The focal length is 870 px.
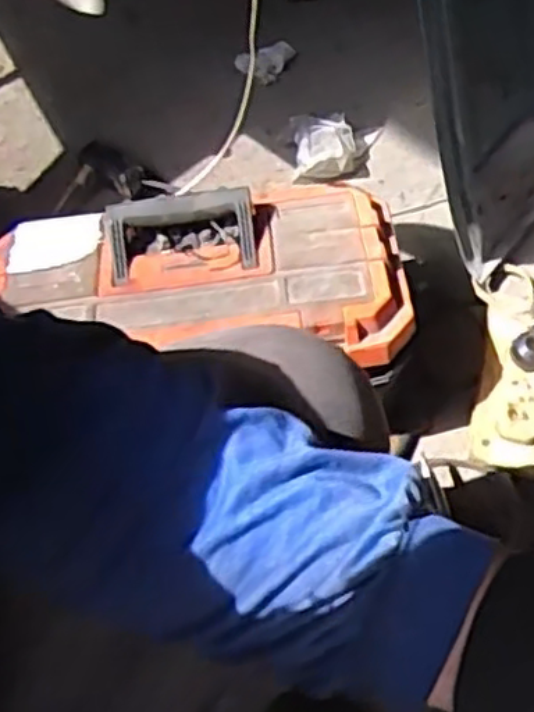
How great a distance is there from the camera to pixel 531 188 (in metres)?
0.975

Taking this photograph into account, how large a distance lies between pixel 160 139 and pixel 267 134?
0.264 metres

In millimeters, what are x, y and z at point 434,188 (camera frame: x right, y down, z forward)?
(216, -215, 1084)

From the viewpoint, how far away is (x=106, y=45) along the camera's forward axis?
4.063 ft

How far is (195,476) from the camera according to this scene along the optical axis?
36.7 centimetres

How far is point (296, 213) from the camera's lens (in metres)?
0.814

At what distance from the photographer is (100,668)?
0.452 meters

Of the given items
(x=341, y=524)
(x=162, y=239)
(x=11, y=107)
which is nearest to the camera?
(x=341, y=524)

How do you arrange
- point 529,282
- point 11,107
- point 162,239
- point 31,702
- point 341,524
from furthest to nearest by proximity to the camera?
point 11,107 → point 529,282 → point 162,239 → point 31,702 → point 341,524

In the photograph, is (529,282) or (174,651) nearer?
(174,651)

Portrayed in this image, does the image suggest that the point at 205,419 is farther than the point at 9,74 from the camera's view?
No

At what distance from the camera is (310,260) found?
77.3 centimetres

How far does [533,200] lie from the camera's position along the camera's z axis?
986 millimetres

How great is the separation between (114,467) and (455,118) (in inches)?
22.34

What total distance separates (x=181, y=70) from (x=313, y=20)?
0.210 metres

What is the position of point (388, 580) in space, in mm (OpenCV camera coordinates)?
(47, 82, 342)

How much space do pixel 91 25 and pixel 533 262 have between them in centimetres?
72.3

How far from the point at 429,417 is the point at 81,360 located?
1.985 feet

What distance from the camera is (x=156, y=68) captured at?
1252mm

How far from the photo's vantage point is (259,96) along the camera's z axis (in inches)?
47.18

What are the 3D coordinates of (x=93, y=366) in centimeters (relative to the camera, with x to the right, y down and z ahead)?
(-7.1, 0.2, 37.9)

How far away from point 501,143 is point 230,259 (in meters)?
0.350

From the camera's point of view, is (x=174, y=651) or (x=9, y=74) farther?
(x=9, y=74)
